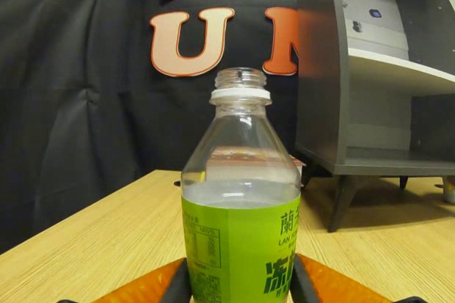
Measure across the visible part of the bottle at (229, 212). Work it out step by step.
Actual span ≈ 5.4 cm
Opposite edges: (183, 212), (299, 212)
Span in pixels = 299 - 183 = 116 px
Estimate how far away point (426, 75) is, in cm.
30.4
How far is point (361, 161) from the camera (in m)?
0.353
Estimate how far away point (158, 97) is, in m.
0.766
